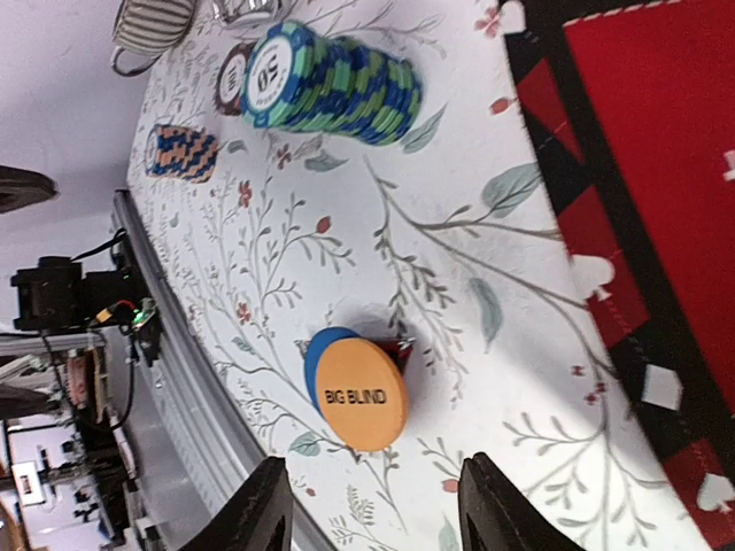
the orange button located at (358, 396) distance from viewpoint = 0.151 m
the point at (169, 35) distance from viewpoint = 0.319 m
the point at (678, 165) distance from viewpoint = 0.085 m
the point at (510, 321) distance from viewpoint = 0.127 m
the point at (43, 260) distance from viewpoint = 0.327 m
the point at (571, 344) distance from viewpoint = 0.112 m
